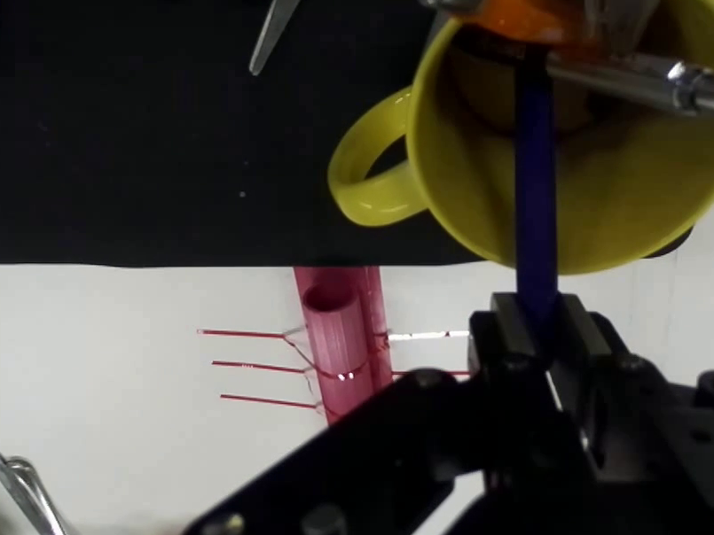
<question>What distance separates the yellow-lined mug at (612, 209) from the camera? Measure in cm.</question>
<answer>18.0 centimeters</answer>
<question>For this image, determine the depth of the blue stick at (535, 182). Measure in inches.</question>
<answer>6.4 inches</answer>
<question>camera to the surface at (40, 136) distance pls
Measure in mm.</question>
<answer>291 millimeters</answer>
